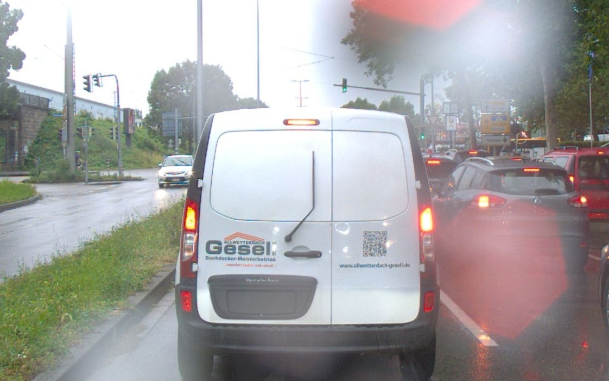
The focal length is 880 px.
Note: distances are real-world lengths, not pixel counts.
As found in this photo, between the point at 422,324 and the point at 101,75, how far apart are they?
180 feet

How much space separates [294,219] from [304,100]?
27.9 inches

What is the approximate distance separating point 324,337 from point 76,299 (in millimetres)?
3236

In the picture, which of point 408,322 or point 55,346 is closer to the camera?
point 408,322

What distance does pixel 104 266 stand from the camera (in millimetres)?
9266

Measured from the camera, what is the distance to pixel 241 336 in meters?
5.45

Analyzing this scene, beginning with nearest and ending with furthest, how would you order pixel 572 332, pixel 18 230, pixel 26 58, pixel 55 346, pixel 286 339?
pixel 286 339 < pixel 55 346 < pixel 572 332 < pixel 18 230 < pixel 26 58

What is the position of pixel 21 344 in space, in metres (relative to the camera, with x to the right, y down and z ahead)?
(-1.92, 1.00, 6.07)

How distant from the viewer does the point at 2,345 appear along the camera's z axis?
6.18 meters

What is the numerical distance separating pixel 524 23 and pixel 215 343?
29.8 m

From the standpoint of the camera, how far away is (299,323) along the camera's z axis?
5458mm

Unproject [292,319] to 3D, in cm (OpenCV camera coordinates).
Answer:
(-7, 76, 548)

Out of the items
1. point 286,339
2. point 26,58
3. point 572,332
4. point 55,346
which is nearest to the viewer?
point 286,339

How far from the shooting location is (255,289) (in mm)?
5485

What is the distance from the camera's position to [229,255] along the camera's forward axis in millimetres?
5533

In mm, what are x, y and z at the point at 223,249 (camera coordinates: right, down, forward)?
(-501, 345, 5479)

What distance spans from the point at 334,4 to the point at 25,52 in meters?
28.4

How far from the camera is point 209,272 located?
5.49 m

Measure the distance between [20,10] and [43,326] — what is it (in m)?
28.9

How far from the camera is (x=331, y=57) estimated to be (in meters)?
5.45

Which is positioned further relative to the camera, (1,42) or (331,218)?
(1,42)

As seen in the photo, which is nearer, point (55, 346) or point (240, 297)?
point (240, 297)

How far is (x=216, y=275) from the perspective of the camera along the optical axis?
5494 mm
